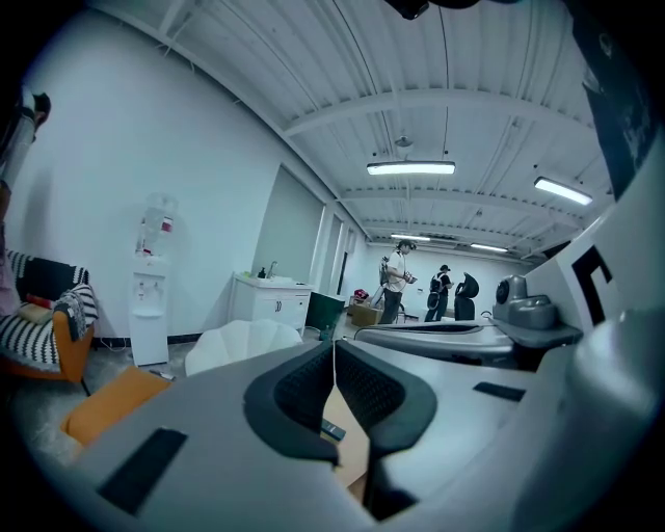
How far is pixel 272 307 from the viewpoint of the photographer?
161.1 cm

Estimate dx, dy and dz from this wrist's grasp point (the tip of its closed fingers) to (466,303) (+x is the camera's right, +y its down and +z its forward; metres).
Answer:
(0.919, 0.209, 0.764)

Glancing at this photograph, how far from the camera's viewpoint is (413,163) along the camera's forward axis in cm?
159.3

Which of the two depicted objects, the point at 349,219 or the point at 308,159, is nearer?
the point at 308,159

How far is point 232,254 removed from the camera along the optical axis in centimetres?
157.2

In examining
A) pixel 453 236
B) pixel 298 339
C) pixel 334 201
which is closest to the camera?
pixel 298 339

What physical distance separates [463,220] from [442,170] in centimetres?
243.7

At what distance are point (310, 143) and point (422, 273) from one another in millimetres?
4474

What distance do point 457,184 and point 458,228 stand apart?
1.951m

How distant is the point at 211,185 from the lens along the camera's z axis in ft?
4.028

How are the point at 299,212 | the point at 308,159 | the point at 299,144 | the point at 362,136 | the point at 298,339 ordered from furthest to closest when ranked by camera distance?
the point at 299,212
the point at 308,159
the point at 299,144
the point at 362,136
the point at 298,339

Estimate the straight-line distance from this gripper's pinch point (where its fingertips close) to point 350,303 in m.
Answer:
3.991

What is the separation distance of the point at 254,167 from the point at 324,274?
8.572 feet

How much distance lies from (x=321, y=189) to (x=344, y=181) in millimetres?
487

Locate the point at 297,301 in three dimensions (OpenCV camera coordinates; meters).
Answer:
(-0.444, 0.468, 1.989)

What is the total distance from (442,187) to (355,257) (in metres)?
2.986

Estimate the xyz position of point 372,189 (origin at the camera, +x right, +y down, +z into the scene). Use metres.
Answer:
(0.828, -1.557, 2.951)

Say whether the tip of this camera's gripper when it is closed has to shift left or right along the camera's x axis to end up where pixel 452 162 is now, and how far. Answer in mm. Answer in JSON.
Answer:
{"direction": "right", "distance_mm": 1413}

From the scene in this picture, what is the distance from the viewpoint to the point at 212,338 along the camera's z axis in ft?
3.034

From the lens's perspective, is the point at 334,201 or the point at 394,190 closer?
the point at 394,190

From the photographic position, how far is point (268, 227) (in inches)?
81.28

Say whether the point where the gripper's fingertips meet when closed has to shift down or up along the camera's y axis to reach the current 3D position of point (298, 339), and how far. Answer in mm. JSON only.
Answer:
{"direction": "down", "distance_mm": 542}

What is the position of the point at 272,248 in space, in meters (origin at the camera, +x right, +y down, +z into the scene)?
(-0.861, -0.251, 2.200)

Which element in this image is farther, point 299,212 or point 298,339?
point 299,212

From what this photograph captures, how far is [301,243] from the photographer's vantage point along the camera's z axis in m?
2.789

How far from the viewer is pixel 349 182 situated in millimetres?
2906

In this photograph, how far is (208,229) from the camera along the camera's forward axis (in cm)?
129.5
